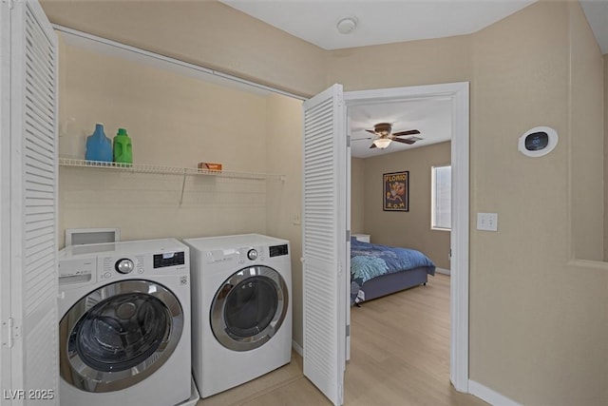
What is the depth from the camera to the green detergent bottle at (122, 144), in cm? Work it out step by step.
Edge pixels: (123, 128), (122, 164)
True size parallel to the image plane ≈ 26.0 cm
Size in the image = √((123 − 122)² + (164 − 128)²) = 36 px
Focal length ≈ 270 px
Distance from the camera = focal length × true size / size in the image = 270 × 26.0 / 36 = 195.0 cm
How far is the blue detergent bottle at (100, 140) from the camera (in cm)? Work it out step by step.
Edge pixels: (98, 123), (98, 162)
True size parallel to the image plane ≈ 26.8 cm
Size in the image = 162 − 123 = 39 px
Distance from the camera = focal length × true size / size in the image = 270 × 26.8 / 39 = 185.5 cm
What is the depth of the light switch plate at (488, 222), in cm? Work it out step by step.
Edge pixels: (476, 222), (497, 222)
True size parallel to the image plane ≈ 13.9 cm
Size in the image = 497 − 476 = 21 px
Distance from the camera = focal length × true size / size in the image = 270 × 13.9 / 21 = 178.7 cm
